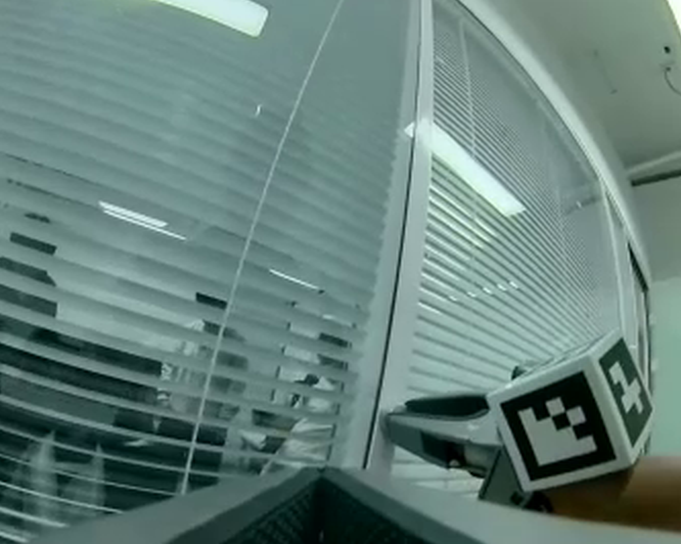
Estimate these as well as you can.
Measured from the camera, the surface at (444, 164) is 0.50 m away.
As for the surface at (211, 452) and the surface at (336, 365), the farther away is the surface at (336, 365).
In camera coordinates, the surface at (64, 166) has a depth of 0.21 m.
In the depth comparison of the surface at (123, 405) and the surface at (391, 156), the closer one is the surface at (123, 405).
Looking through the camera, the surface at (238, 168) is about 0.30 m away.
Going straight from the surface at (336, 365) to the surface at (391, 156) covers 0.29 m.
